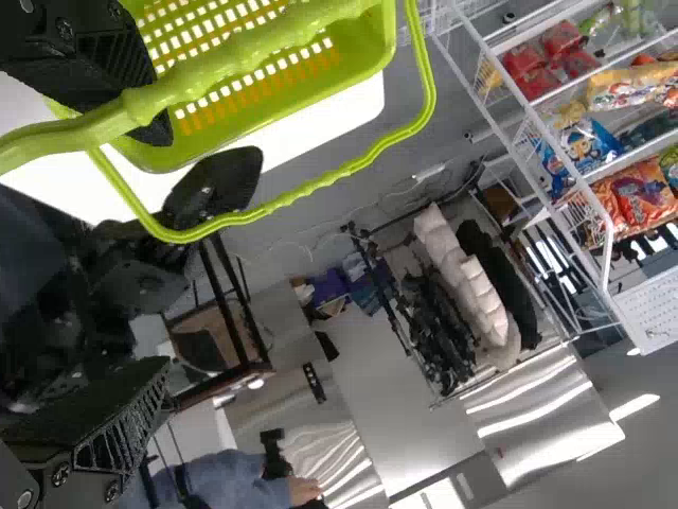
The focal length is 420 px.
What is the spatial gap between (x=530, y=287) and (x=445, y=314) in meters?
0.790

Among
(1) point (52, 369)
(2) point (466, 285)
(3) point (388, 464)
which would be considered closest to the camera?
(1) point (52, 369)

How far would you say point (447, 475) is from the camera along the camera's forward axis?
3.347 metres

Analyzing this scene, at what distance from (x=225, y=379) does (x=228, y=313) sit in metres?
0.266

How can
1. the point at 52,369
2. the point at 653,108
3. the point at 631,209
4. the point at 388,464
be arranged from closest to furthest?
the point at 52,369, the point at 631,209, the point at 653,108, the point at 388,464

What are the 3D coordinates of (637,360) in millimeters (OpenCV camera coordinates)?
(4519, 1656, 6223)

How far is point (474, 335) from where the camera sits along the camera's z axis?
132.40 inches

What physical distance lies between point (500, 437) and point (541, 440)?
324 millimetres

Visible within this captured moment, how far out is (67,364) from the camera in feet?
1.185

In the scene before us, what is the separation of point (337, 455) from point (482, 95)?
311.2cm

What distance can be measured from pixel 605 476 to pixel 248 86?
170.29 inches

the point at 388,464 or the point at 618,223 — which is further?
the point at 388,464

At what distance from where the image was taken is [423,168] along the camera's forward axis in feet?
10.026

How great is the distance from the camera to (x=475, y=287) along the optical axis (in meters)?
2.988

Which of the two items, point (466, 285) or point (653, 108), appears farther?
point (466, 285)

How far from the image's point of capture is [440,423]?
184.62 inches

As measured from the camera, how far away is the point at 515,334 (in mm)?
2982

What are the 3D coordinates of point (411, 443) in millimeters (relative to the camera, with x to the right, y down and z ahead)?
(831, 2191, 4693)

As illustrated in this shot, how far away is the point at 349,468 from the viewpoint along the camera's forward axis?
349.7 centimetres

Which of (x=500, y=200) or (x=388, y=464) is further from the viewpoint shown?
(x=388, y=464)

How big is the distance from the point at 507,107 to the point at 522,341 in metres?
1.650

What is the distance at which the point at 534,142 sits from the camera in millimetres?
1361

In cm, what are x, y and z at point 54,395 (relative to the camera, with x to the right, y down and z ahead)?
(-24.5, 12.5, 35.6)
